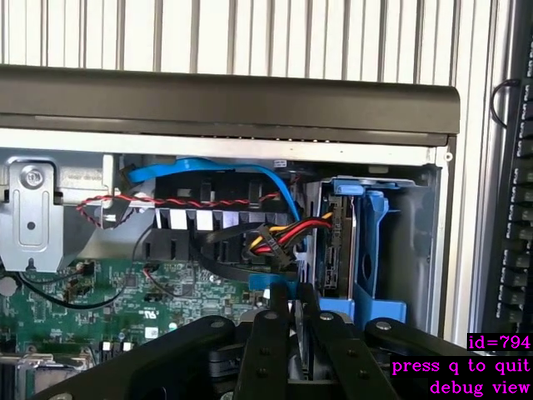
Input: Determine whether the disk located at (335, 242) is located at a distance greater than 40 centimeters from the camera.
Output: Nope
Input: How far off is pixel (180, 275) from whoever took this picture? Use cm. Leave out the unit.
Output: 34.3
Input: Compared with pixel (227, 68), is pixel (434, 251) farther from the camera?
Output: Nope
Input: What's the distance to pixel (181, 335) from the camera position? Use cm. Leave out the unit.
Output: 9.5
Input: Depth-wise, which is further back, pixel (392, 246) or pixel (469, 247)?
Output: pixel (469, 247)
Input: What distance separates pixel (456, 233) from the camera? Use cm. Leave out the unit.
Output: 37.0
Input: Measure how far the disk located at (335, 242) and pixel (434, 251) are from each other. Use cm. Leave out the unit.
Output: 5.9
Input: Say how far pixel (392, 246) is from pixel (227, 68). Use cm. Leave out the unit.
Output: 25.3
